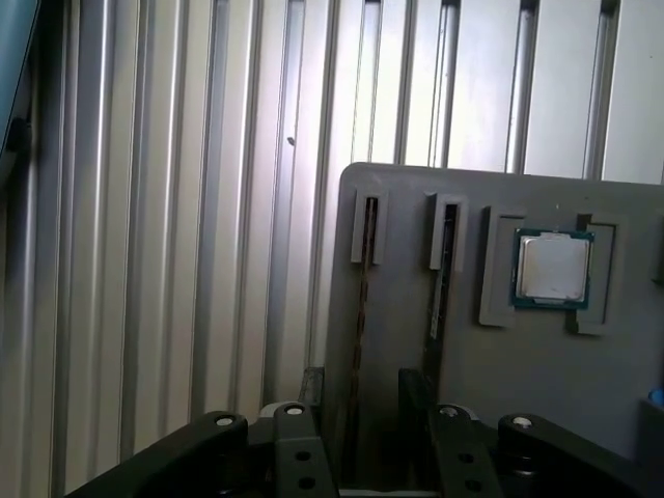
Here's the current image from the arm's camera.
camera range to pixel (638, 119) (cm): 20.3
camera range to the grey parts tray at (399, 311) (cm): 20.9
the grey plastic tray at (404, 203) z-depth (cm): 20.6
depth of the ram at (362, 296) (cm): 20.6
measured depth of the ribbed aluminium tabletop at (155, 208) (cm): 21.9
